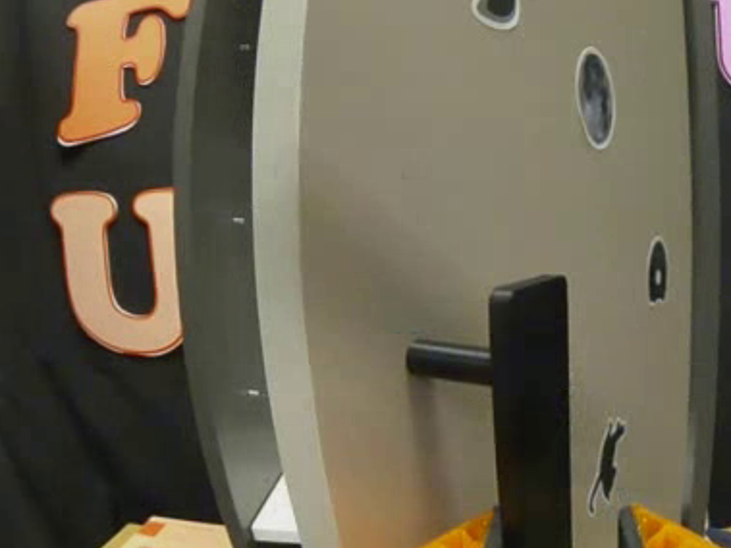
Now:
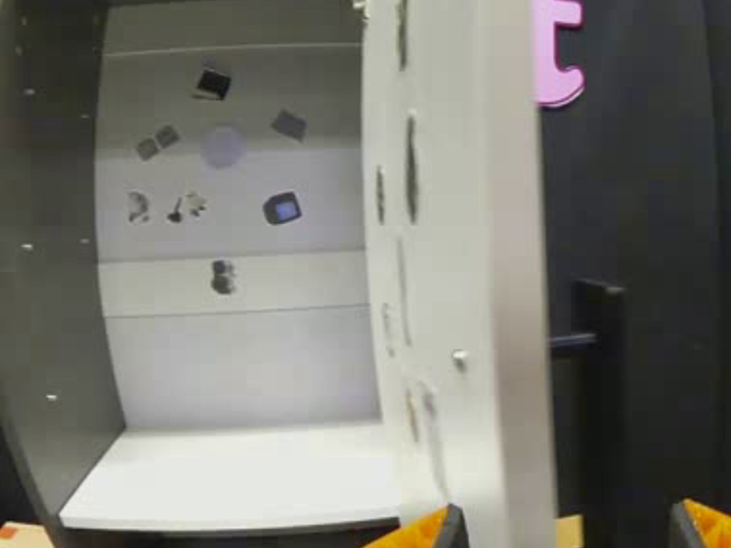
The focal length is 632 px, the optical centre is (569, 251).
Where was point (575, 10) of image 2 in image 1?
out of view
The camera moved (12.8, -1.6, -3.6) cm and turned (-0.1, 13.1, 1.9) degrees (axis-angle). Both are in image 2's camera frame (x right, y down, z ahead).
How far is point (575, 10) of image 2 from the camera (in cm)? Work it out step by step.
Match in image 1: out of view, so can't triangulate
Depth by eye ≈ 116.6 cm
